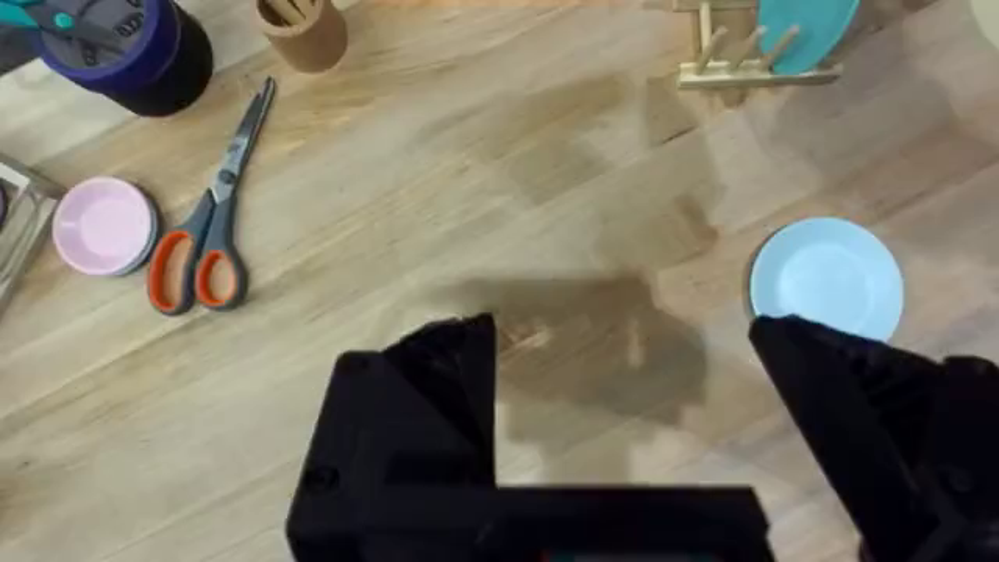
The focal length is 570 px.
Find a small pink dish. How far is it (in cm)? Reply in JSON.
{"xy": [103, 224], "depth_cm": 46.4}
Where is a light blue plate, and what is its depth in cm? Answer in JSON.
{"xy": [826, 280], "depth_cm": 44.0}
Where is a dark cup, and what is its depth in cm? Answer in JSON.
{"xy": [135, 46], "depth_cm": 40.9}
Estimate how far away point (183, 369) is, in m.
0.459
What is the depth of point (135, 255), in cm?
45.4
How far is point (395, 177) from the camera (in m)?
0.467
